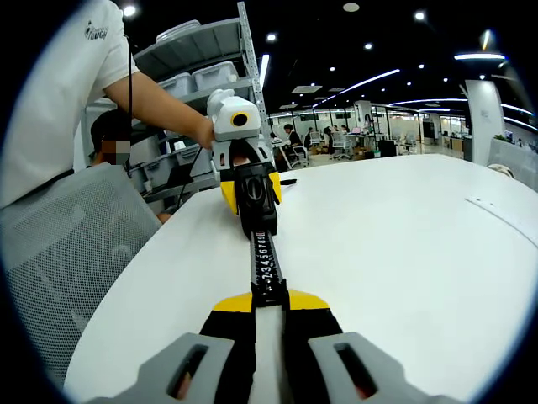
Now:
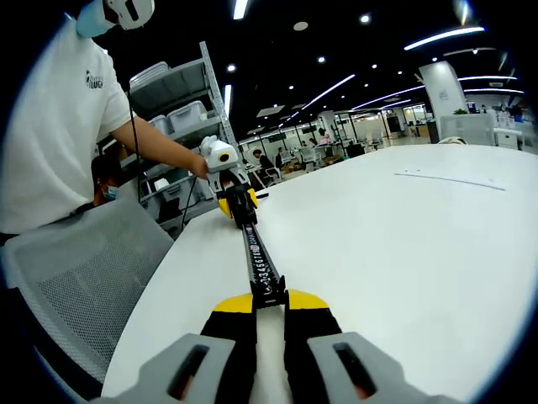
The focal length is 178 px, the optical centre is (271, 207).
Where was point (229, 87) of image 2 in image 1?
[266, 56]
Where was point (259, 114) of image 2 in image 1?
[294, 91]
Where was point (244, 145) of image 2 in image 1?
[274, 118]
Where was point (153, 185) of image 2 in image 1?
[173, 146]
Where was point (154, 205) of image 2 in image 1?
[165, 168]
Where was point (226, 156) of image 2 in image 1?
[243, 119]
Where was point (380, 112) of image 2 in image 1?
[417, 114]
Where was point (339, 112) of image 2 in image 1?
[376, 104]
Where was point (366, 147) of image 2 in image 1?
[398, 146]
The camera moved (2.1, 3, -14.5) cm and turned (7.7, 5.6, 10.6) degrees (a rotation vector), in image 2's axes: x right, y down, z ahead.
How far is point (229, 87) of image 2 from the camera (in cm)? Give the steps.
Match in image 1: (266, 56)
Lens distortion: too large to triangulate
Estimated depth ≈ 283.9 cm
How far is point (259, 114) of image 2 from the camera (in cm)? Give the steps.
Match in image 1: (294, 91)
Lens distortion: too large to triangulate
Estimated depth ≈ 529.8 cm
